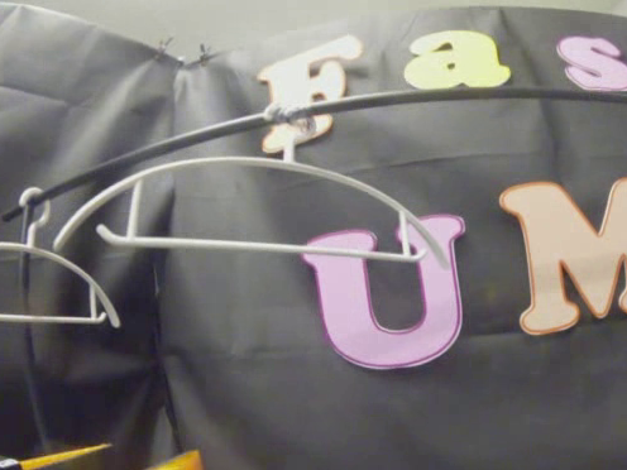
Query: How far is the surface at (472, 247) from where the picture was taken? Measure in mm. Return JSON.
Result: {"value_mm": 674}
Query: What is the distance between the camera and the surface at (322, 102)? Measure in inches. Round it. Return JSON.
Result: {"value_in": 17}
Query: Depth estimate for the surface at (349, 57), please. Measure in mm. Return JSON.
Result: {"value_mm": 944}
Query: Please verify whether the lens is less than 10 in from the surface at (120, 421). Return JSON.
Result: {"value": false}
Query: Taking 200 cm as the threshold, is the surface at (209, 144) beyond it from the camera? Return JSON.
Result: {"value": false}
